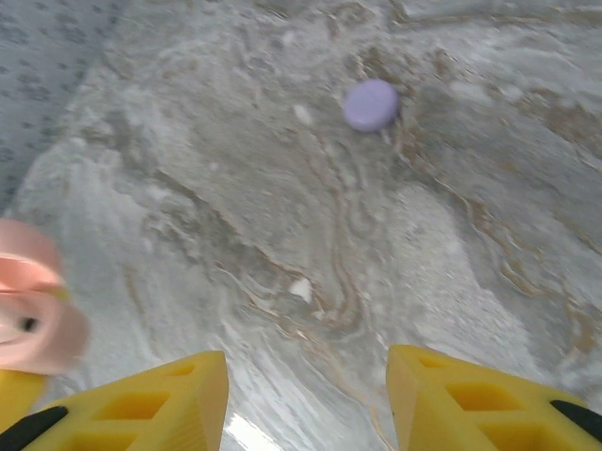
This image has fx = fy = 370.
Operator: Distance, the spot at pixel column 169, row 94 to the spot at pixel column 298, row 426? (Unit: inches) Format: JSON
Robot: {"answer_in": 16.6}
Operator: Need to know if the spot at pixel column 528, row 344 is further from the camera than the spot at pixel column 102, row 322. Format: JSON
Robot: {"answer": false}
Operator: The spot at pixel column 355, row 41 vs the spot at pixel column 298, row 426, which is nearer the lens? Format: JSON
Robot: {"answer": "spot at pixel column 298, row 426"}
Operator: How far are the spot at pixel column 102, row 322 and the spot at pixel column 156, row 301 from each other? (Unit: inches) Format: JSON
Robot: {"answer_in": 3.1}
Operator: closer one? the spot at pixel column 156, row 301 / the spot at pixel column 169, row 94
Format: JSON
Robot: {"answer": "spot at pixel column 156, row 301"}
Operator: Range to the spot at pixel column 215, row 404? (Unit: inches) Format: JSON
Robot: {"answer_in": 3.3}
Operator: How much distance lies between the spot at pixel column 355, row 41 and the spot at pixel column 528, row 344, point to point? (Unit: inches) Format: JSON
Robot: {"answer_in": 12.4}
